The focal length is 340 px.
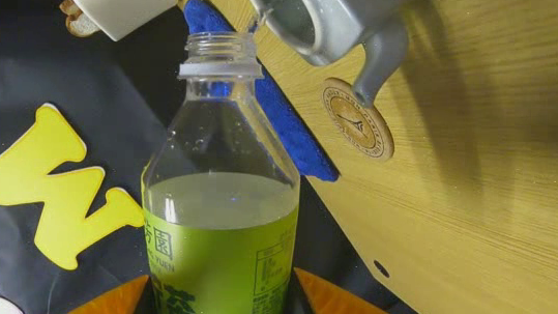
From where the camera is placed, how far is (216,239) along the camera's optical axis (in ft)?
0.297

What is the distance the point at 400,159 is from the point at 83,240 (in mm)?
646

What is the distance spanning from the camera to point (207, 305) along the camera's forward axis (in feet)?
0.314

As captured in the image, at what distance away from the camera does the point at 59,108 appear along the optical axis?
53.1 cm

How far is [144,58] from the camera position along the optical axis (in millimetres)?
564

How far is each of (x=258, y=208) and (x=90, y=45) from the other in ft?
2.008

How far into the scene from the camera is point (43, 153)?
53.9cm

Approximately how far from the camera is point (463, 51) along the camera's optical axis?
0.127m

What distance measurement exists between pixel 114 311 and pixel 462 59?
184 millimetres

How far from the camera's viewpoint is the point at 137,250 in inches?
25.40

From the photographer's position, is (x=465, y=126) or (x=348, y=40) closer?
(x=348, y=40)

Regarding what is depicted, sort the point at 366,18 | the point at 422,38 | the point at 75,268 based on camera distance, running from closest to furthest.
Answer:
1. the point at 366,18
2. the point at 422,38
3. the point at 75,268

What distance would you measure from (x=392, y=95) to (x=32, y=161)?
0.663 metres

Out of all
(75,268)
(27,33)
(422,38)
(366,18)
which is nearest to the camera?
(366,18)

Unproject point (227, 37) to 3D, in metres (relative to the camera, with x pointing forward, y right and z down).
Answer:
(0.093, -0.015, -0.041)

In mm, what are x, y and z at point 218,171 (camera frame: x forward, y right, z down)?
(93, -17, 5)

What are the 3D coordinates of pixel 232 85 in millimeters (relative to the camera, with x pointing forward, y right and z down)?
(97, -14, -25)

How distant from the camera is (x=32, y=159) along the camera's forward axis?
536 millimetres

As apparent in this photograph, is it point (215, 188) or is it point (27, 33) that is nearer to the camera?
point (215, 188)

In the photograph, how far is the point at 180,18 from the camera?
573 mm

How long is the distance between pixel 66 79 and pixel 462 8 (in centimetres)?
64.5

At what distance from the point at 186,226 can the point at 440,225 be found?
247 mm

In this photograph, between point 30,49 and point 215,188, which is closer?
point 215,188
